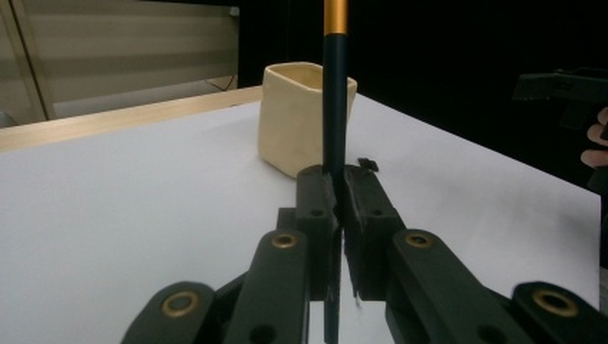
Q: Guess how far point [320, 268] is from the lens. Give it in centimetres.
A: 7.4 centimeters
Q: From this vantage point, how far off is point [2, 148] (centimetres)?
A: 34.4 centimeters
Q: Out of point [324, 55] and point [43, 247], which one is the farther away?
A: point [43, 247]
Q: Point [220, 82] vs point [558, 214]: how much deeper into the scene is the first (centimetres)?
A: 139.1 centimeters
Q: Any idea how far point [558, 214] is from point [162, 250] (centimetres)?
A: 46.8 centimeters
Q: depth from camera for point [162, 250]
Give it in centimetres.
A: 24.7 centimeters
